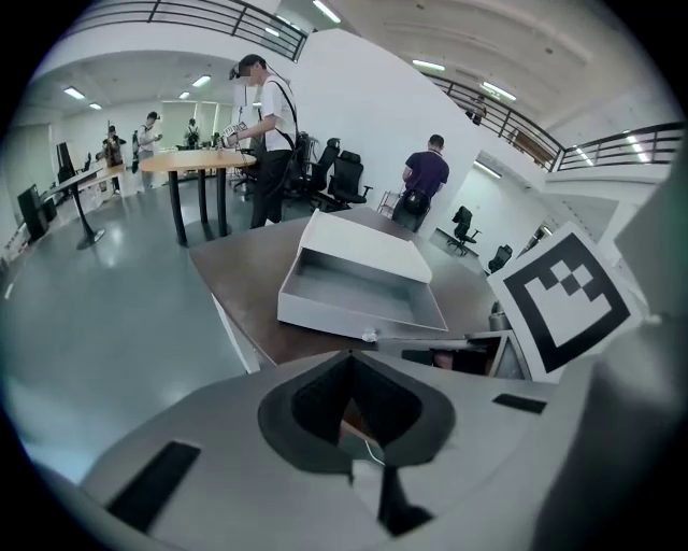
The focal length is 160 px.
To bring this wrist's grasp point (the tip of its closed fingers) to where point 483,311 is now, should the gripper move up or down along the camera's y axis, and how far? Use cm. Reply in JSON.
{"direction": "down", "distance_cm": 6.2}

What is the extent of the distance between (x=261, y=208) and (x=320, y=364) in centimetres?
151.7

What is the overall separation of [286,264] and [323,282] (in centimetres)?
8.2

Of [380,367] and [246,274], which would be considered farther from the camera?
[246,274]

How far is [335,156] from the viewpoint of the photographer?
203.0 cm

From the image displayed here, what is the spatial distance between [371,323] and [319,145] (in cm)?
301.8

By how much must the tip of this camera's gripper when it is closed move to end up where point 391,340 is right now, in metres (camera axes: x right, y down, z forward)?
(0.033, 0.006, 0.031)

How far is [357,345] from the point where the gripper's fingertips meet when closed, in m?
0.12

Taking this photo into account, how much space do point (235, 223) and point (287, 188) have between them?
3.362 feet

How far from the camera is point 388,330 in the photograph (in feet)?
0.70

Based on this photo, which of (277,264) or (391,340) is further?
(277,264)

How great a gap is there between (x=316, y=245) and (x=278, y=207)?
1449 millimetres

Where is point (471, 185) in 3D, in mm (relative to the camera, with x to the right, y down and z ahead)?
(3025, -2198, 3097)

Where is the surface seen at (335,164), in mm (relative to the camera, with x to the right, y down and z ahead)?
(-164, -1631, 2101)

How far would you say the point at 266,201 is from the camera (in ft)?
4.07

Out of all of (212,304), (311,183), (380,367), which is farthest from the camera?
(311,183)

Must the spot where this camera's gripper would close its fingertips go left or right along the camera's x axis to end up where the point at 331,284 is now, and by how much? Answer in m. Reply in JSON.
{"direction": "left", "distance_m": 0.035}

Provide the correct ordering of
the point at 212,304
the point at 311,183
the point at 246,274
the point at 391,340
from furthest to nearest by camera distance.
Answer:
the point at 311,183 > the point at 212,304 > the point at 246,274 > the point at 391,340

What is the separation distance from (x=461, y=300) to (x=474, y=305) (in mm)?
65

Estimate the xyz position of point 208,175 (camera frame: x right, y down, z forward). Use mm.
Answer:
(-2603, -1871, 2205)

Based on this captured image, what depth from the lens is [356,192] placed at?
2.29 meters

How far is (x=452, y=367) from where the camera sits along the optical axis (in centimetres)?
8.8

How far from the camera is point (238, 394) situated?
0.173 ft

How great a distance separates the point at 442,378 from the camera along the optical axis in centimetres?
6.5

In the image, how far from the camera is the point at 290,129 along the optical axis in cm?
100.2

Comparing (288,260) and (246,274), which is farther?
(288,260)

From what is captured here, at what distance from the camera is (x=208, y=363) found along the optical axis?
655mm
